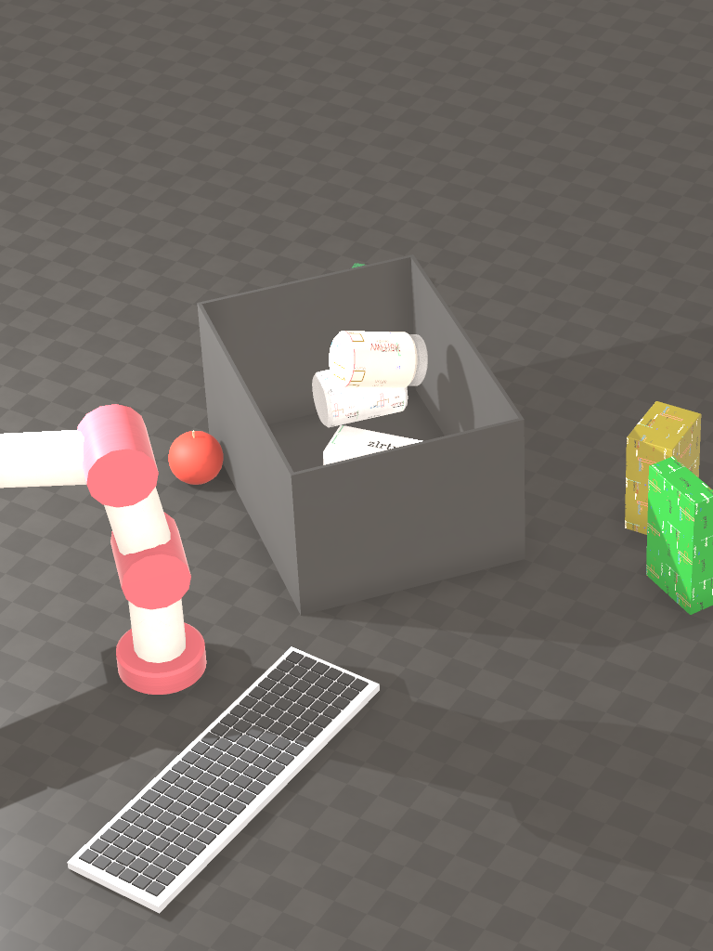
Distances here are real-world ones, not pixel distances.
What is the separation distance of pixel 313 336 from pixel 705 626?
0.684m

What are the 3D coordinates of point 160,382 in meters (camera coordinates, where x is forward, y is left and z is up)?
(3.940, 0.273, 0.130)

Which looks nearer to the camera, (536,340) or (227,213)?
(536,340)

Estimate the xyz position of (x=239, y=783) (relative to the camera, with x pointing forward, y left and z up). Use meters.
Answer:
(3.268, 0.134, -0.355)

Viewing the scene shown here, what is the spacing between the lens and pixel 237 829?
3.219 metres

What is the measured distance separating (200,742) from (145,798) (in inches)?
4.28

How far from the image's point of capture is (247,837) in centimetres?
322.2

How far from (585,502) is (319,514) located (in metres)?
0.419

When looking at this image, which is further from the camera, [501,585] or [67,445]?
[501,585]

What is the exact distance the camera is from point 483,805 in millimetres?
3246

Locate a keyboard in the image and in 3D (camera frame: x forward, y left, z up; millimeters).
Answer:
(223, 779), at (3278, 154, -352)

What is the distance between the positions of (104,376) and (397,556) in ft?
2.092

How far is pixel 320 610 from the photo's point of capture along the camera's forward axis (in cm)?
353.3

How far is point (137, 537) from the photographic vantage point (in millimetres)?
3294

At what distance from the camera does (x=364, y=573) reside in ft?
11.555

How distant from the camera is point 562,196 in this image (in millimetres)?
4281

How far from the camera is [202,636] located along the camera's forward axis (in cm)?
350.4

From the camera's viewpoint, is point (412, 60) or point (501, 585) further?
point (412, 60)
